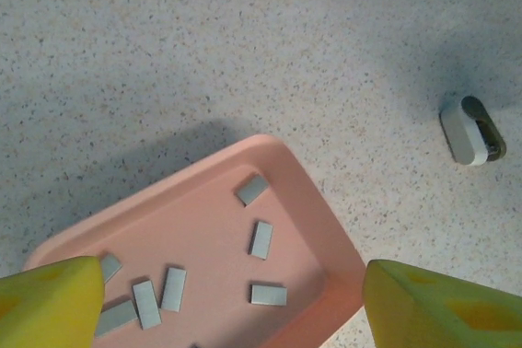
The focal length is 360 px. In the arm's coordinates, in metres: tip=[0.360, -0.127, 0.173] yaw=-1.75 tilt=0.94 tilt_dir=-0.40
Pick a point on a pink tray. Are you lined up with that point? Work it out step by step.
Pink tray: pixel (187, 222)
Spot straight below the gripper: (163, 296)
Gap right in the picture ≈ 0.013 m
Gap up in the picture ≈ 0.049 m
Picture right, in the arm's axes = (cos(yaw), sin(yaw)) = (cos(-1.75), sin(-1.75)) = (-0.178, -0.984)
Picture up, in the arm's axes = (-sin(yaw), cos(yaw)) = (0.984, -0.178)
Move = gap right · picture right + gap up · picture up = 0.013 · (-0.178, -0.984) + 0.049 · (0.984, -0.178) = (0.046, -0.022) m
Goal = tip + move = (0.360, -0.127) + (0.046, -0.022) = (0.406, -0.149) m
Distance to move = √(0.046² + (-0.022)²) = 0.051 m
Lined up (within 0.02 m)? 0.051 ≥ 0.02, so no
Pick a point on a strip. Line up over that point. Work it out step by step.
Strip: pixel (175, 275)
Spot straight below the gripper: (163, 296)
Gap right in the picture ≈ 0.007 m
Gap up in the picture ≈ 0.013 m
Picture right, in the arm's axes = (cos(yaw), sin(yaw)) = (cos(-1.75), sin(-1.75)) = (-0.178, -0.984)
Picture up, in the arm's axes = (-sin(yaw), cos(yaw)) = (0.984, -0.178)
Move = gap right · picture right + gap up · picture up = 0.007 · (-0.178, -0.984) + 0.013 · (0.984, -0.178) = (0.012, -0.009) m
Goal = tip + move = (0.360, -0.127) + (0.012, -0.009) = (0.372, -0.136) m
Distance to move = √(0.012² + (-0.009)²) = 0.015 m
Lined up to begin with (within 0.02 m)? 0.015 < 0.02, so yes
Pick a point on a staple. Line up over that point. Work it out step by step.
Staple: pixel (257, 185)
Spot straight below the gripper: (163, 296)
Gap right in the picture ≈ 0.065 m
Gap up in the picture ≈ 0.081 m
Picture right, in the arm's axes = (cos(yaw), sin(yaw)) = (cos(-1.75), sin(-1.75)) = (-0.178, -0.984)
Picture up, in the arm's axes = (-sin(yaw), cos(yaw)) = (0.984, -0.178)
Move = gap right · picture right + gap up · picture up = 0.065 · (-0.178, -0.984) + 0.081 · (0.984, -0.178) = (0.068, -0.078) m
Goal = tip + move = (0.360, -0.127) + (0.068, -0.078) = (0.428, -0.205) m
Distance to move = √(0.068² + (-0.078)²) = 0.103 m
Lined up to begin with (within 0.02 m)? 0.103 ≥ 0.02, so no
